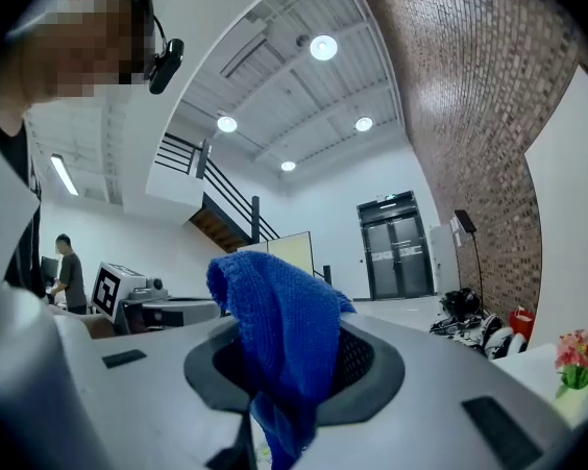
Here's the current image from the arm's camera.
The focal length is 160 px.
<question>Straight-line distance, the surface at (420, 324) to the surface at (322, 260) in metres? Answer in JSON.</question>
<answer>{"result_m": 3.87}</answer>
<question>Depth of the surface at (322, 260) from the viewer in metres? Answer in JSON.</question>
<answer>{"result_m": 5.75}</answer>
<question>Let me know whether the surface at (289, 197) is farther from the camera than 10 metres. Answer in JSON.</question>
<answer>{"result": false}</answer>
